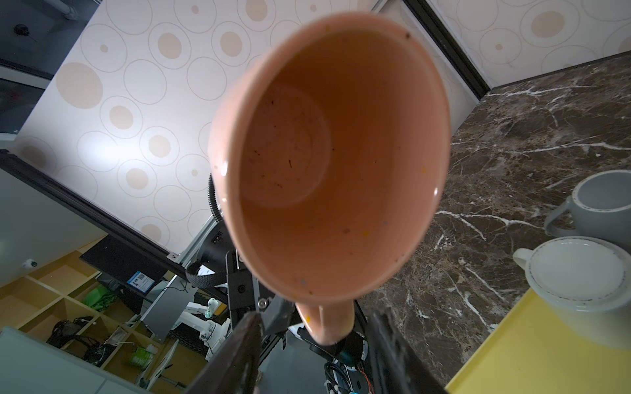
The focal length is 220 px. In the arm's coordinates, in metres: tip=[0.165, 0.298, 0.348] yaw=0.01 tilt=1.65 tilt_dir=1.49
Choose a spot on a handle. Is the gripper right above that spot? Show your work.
Handle: at (553, 230)
Spot straight below the gripper: below the picture
Gap right in the picture: about 0.173 m
Gap up in the picture: about 0.201 m
Picture right, in the arm's axes = (cos(yaw), sin(yaw)) = (cos(0.01), sin(0.01)) = (1.000, 0.010)
Picture up, in the arm's axes = (-sin(yaw), cos(yaw)) = (-0.010, 1.000)
Move = gap right * picture right + gap up * picture up = 0.173 * (1.000, 0.010) + 0.201 * (-0.010, 1.000) = (0.171, 0.203) m
Goal = tip + move = (0.165, 0.298) + (0.171, 0.203) = (0.336, 0.501) m
Distance to move = sqrt(0.171^2 + 0.203^2) = 0.265 m
Lined up (within 0.02 m)? 0.265 >= 0.02, so no
